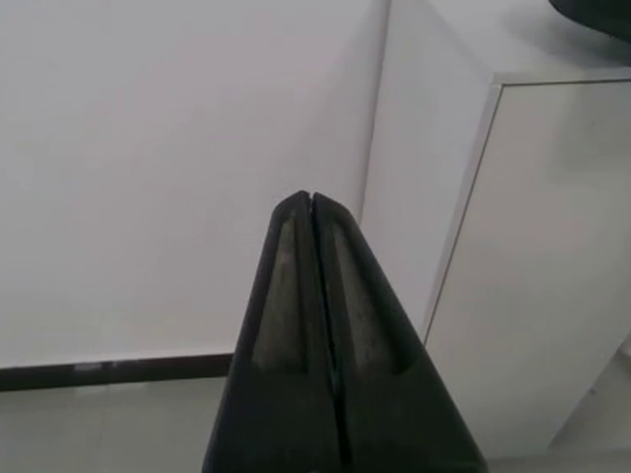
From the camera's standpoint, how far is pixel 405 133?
664 millimetres

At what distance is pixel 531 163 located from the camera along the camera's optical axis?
0.512m

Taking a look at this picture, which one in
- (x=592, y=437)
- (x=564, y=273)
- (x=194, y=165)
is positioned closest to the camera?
(x=564, y=273)

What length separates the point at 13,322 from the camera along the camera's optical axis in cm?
97.7

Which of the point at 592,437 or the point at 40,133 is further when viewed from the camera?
the point at 592,437

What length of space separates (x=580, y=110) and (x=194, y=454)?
0.890 meters

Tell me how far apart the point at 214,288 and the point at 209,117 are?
0.369 m

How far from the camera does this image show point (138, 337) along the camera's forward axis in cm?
106.9

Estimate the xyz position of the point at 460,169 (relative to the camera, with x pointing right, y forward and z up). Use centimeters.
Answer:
(13.5, 51.5, 6.2)

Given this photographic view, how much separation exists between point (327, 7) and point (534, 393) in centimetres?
62.4

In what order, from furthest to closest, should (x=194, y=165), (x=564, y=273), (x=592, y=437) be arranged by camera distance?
(x=592, y=437) > (x=194, y=165) > (x=564, y=273)

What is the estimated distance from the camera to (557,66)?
0.455m

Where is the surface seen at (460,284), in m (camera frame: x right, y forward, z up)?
(0.162, 0.622, -0.055)

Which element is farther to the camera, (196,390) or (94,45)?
(196,390)

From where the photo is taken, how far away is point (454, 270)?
60.1 cm

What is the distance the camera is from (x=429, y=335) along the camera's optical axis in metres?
0.686

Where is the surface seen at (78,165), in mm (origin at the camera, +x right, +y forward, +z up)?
(-349, 762, 105)

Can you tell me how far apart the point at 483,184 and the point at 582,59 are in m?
0.130

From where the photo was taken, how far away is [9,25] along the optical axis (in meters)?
0.611

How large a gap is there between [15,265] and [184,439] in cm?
48.2

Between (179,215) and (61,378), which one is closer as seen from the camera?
(179,215)

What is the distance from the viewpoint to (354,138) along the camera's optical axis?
81.6 centimetres

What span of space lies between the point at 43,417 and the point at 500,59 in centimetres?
108.6
